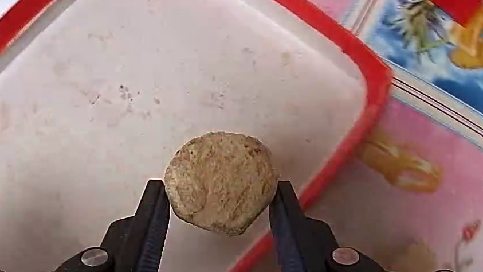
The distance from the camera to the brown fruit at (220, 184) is 10.5 cm.
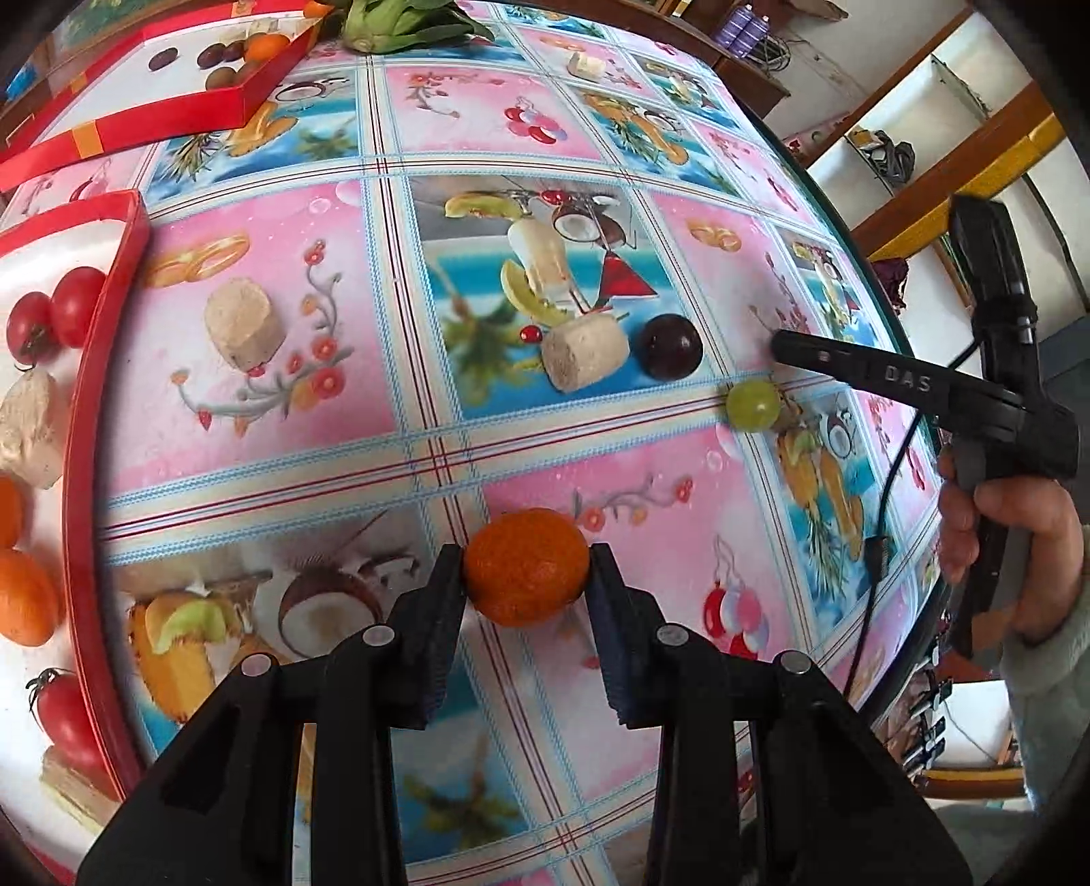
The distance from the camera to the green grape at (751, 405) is 17.1 cm.
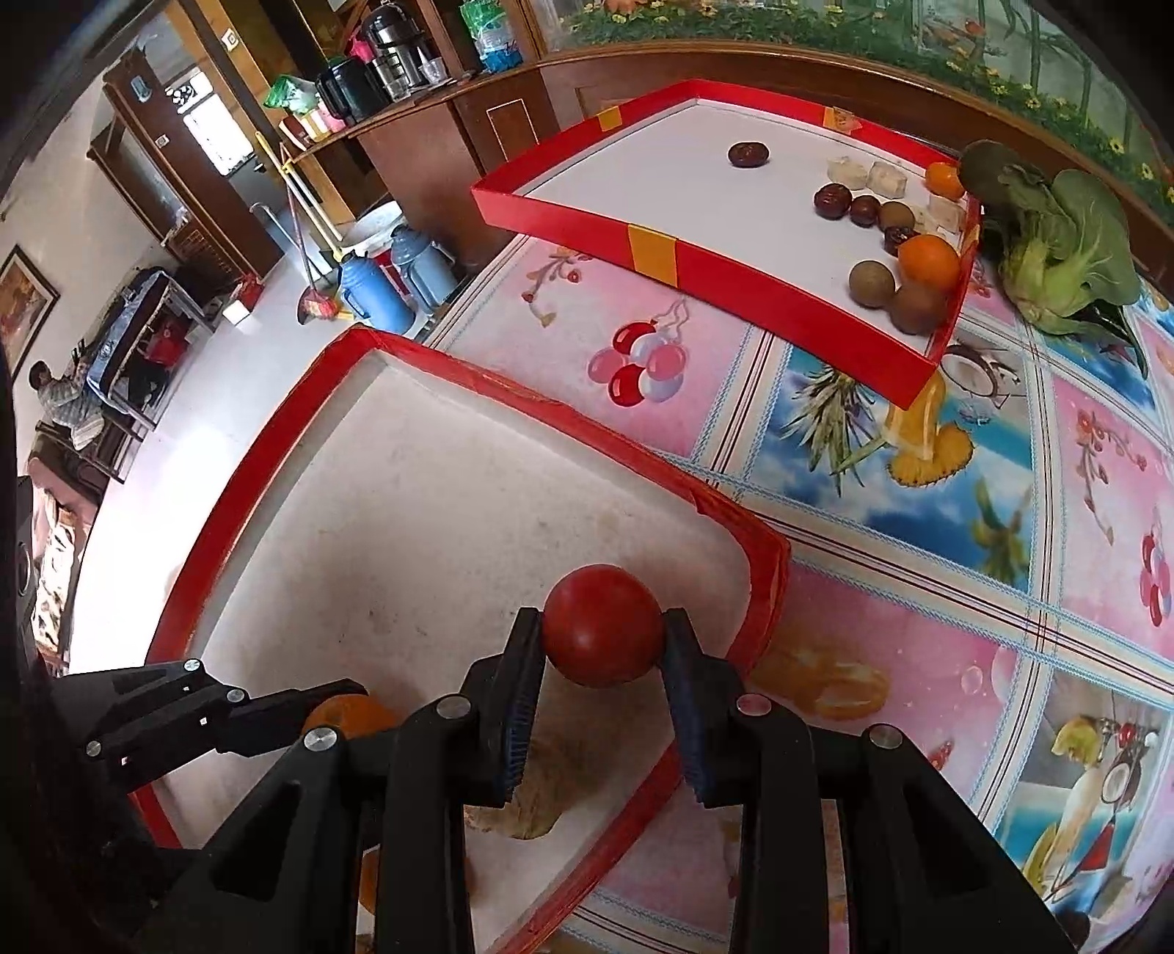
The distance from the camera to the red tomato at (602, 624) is 10.5 cm.
